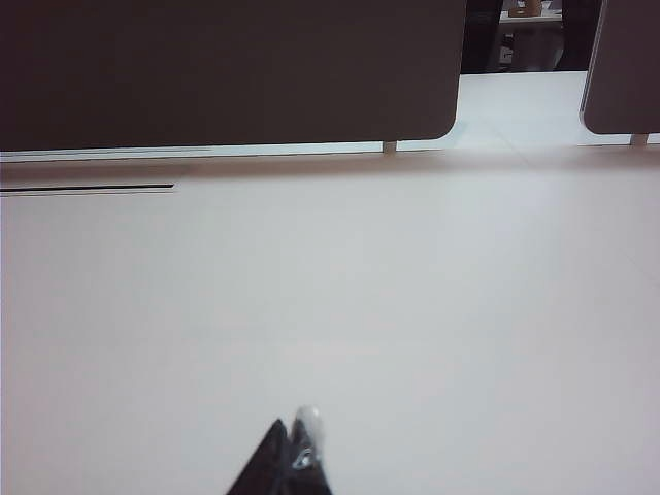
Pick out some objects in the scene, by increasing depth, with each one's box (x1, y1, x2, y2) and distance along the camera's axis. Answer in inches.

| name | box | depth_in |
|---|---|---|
| dark brown divider panel | [0, 0, 464, 151] | 27.6 |
| dark brown divider panel | [581, 0, 660, 134] | 28.0 |

